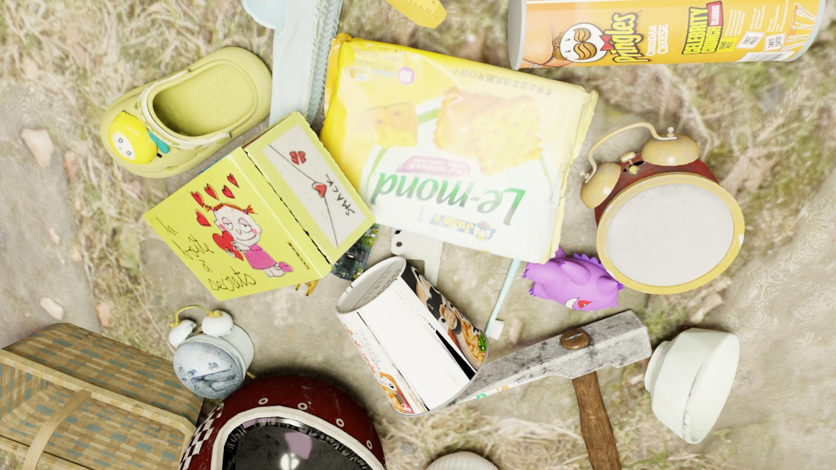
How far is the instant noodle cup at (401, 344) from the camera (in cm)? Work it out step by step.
Edges: (351, 283), (460, 391)
True span ≈ 15.6 cm
Apparent span = √((460 - 351)² + (391 - 283)²) = 153 px
Focal length ≈ 600 px
Distance from the camera = focal length × true span / apparent span = 600 × 15.6 / 153 = 61.2 cm
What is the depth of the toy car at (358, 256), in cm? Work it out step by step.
Edges: (379, 224), (331, 272)
True span ≈ 7.1 cm
Apparent span = √((379 - 331)² + (272 - 224)²) = 68 px
Distance from the camera = focal length × true span / apparent span = 600 × 7.1 / 68 = 62.6 cm
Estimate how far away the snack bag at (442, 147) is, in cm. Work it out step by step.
Edges: (324, 89), (581, 149)
True span ≈ 23.7 cm
Apparent span = √((581 - 324)² + (149 - 89)²) = 264 px
Distance from the camera = focal length × true span / apparent span = 600 × 23.7 / 264 = 53.9 cm
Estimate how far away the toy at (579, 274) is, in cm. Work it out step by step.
Edges: (526, 266), (617, 295)
True span ≈ 9.4 cm
Apparent span = √((617 - 526)² + (295 - 266)²) = 96 px
Distance from the camera = focal length × true span / apparent span = 600 × 9.4 / 96 = 58.8 cm
